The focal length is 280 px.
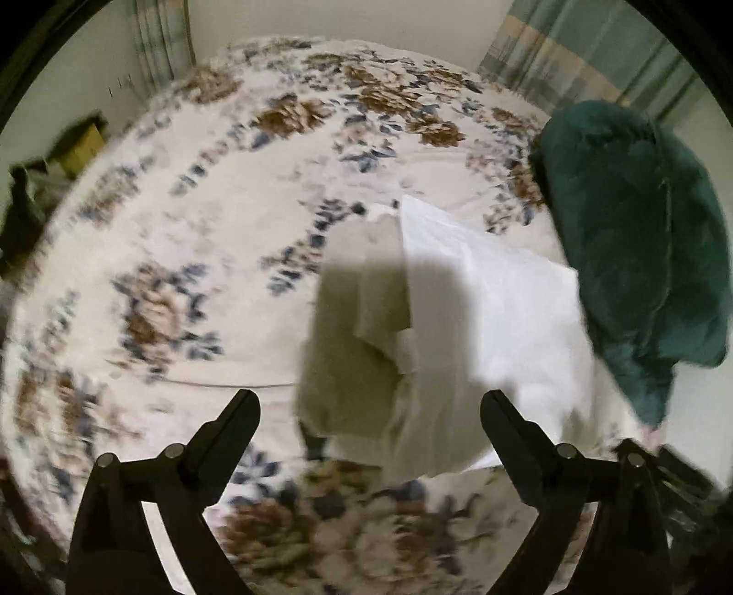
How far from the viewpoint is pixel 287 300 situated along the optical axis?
358mm

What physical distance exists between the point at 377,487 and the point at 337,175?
0.486m

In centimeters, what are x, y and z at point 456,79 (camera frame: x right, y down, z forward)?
(29.7, -78.8, 68.4)

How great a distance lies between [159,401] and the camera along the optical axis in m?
0.279

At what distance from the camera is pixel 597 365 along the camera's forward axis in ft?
1.482

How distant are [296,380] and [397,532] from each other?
25.2 cm

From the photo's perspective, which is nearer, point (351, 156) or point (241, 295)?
point (241, 295)

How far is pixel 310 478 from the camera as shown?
0.297 m

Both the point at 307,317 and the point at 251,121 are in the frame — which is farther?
the point at 251,121

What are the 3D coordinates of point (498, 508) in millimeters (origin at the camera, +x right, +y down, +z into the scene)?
(203, 313, 326)

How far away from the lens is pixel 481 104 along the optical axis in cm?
65.5

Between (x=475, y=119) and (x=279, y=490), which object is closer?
(x=279, y=490)

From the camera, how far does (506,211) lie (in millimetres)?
511

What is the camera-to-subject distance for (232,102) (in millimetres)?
472

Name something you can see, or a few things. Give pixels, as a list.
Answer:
- white garment (481, 298)

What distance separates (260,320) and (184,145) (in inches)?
17.11

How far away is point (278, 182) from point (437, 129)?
0.402 meters

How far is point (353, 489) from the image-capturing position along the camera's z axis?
11.92 inches
